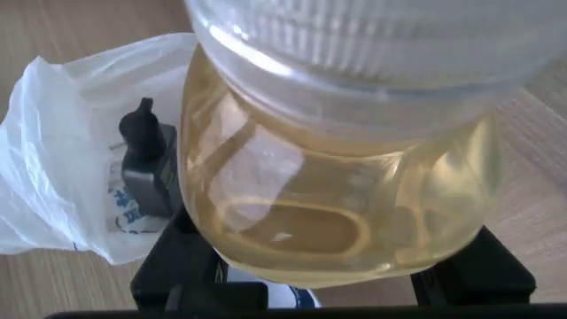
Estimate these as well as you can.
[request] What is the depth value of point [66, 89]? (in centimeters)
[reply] Roughly 31.0 centimeters from the viewpoint.
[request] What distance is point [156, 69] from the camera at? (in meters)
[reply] Estimated at 0.376 meters.
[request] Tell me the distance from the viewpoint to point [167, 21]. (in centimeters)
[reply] Somewhere near 56.8 centimeters.
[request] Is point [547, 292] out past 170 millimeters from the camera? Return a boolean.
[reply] true
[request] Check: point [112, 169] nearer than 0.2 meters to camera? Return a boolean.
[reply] false
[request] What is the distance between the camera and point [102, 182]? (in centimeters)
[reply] 29.9 centimeters from the camera.
